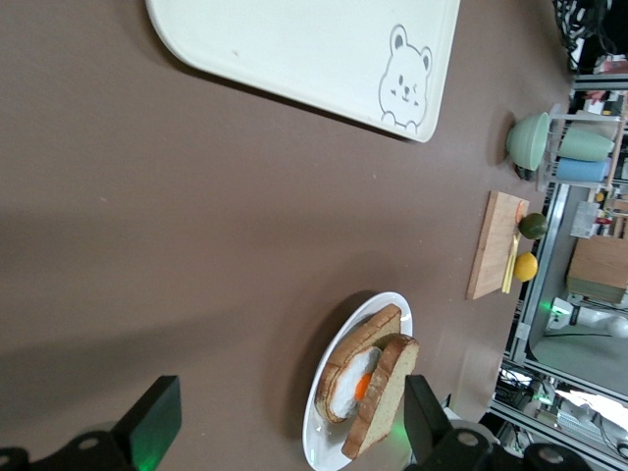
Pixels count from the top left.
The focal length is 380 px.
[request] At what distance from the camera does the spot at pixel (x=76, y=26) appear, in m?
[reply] 0.187 metres.
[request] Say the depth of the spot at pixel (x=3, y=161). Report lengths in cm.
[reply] 17.7 centimetres.
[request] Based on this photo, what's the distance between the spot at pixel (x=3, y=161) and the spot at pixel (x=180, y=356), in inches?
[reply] 6.5 inches.
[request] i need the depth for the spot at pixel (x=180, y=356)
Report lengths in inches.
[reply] 10.9 inches.
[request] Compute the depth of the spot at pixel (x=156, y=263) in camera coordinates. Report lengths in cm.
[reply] 24.7 centimetres.
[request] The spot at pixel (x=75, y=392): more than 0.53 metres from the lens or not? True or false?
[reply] False.
